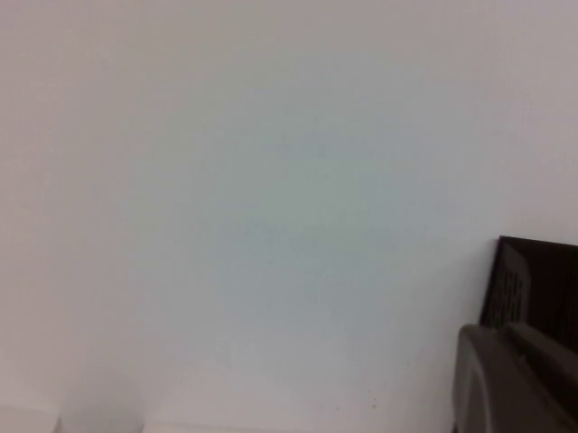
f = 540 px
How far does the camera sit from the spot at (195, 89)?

Its depth is about 52.5cm.

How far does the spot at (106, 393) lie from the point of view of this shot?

62.1cm from the camera.

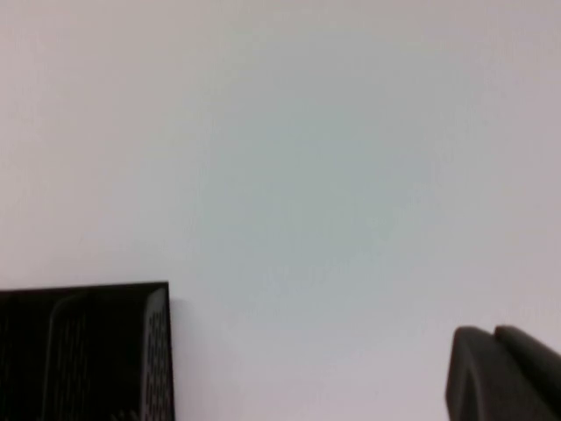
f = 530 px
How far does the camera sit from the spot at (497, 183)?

Its depth is about 58.0cm.

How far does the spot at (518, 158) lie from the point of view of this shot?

57.8cm from the camera.

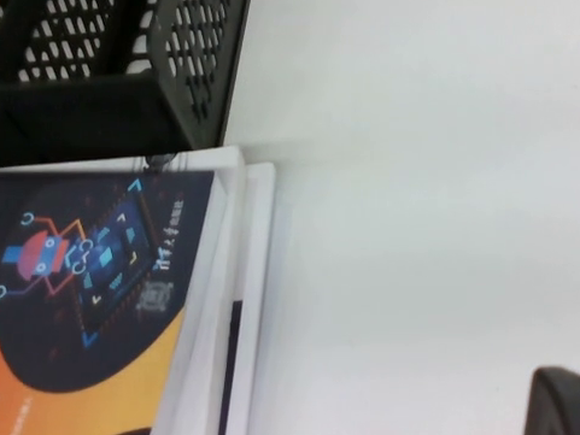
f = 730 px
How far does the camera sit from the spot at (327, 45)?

Its depth is about 46.5cm.

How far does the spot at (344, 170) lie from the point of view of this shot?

40.4cm from the camera.

